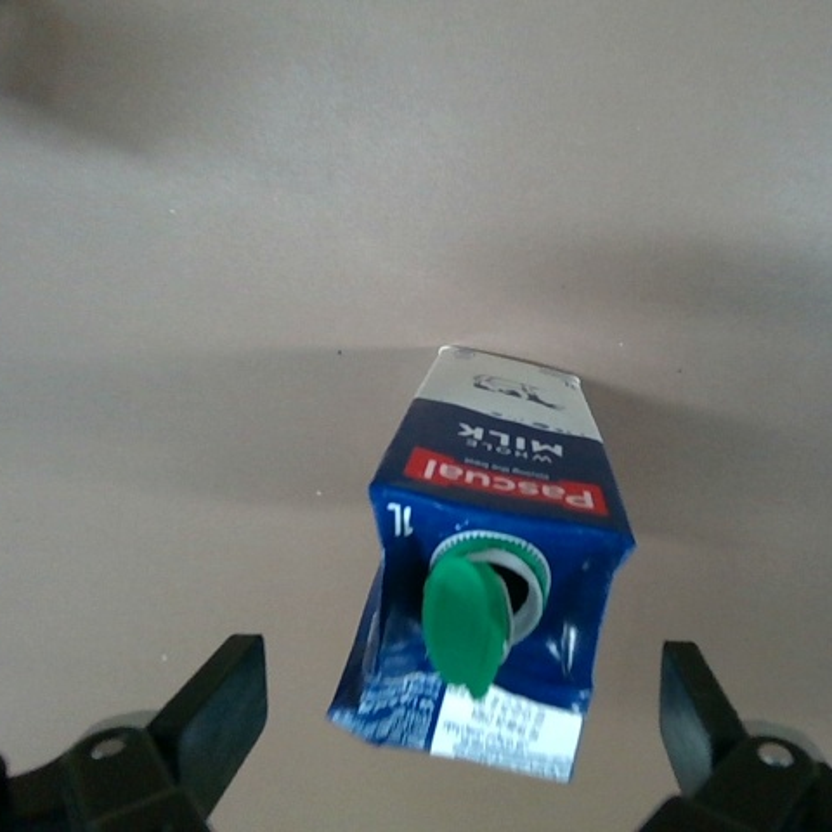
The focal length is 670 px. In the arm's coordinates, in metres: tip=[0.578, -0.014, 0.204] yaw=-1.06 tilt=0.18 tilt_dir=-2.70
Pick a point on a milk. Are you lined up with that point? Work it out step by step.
Milk: at (496, 583)
Where the gripper would land: (464, 677)
Error right in the picture ~ 0.008 m
Error up in the picture ~ 0.026 m
Picture right, in the arm's axes = (cos(yaw), sin(yaw)) = (cos(-1.06), sin(-1.06)) = (0.489, -0.872)
Picture up, in the arm's axes = (-sin(yaw), cos(yaw)) = (0.872, 0.489)
Move = error right * picture right + error up * picture up = 0.008 * (0.489, -0.872) + 0.026 * (0.872, 0.489) = (0.027, 0.006) m
Target = tip + move = (0.578, -0.014) + (0.027, 0.006) = (0.605, -0.008) m
Distance to move = sqrt(0.027**2 + 0.006**2) = 0.028 m
Lined up (within 0.02 m)? 0.028 >= 0.02, so no
